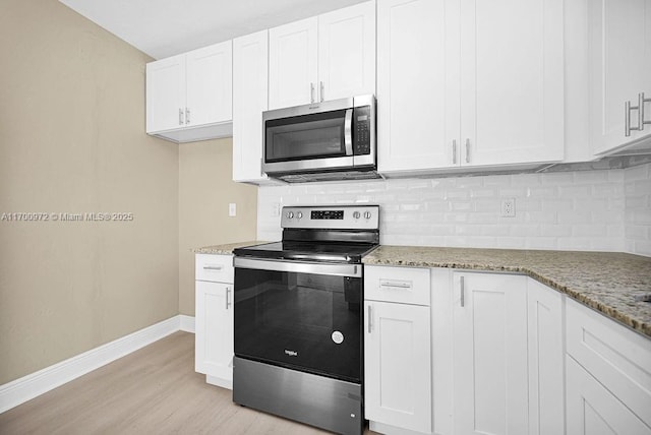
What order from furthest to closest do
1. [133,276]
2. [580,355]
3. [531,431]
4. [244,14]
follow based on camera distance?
[133,276], [244,14], [531,431], [580,355]

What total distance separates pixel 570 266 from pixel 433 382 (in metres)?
0.80

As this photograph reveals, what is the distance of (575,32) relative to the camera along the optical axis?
1486mm

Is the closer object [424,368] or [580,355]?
[580,355]

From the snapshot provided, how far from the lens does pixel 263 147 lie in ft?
6.73

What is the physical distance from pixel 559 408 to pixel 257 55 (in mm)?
2517

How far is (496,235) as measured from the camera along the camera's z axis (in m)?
1.90

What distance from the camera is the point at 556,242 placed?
5.87ft

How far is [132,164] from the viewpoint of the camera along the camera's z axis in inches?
101

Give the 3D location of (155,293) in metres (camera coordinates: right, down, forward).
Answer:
(-1.55, 0.69, 2.78)

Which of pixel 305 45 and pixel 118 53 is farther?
pixel 118 53

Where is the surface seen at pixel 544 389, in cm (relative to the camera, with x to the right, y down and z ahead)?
(90, 71, 125)

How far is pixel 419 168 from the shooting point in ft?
5.76

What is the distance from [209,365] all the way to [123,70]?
2.37m

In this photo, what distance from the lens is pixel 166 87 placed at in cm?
251

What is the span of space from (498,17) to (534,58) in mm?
287

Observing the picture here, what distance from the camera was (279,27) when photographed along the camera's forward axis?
2047 mm

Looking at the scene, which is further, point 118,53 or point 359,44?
point 118,53

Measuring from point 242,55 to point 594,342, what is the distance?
2.41m

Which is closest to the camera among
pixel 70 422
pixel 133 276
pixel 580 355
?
pixel 580 355

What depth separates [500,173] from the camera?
6.15 feet

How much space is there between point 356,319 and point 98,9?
2.68 metres

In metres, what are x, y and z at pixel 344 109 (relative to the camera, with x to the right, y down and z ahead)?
(0.11, -0.65, 1.82)
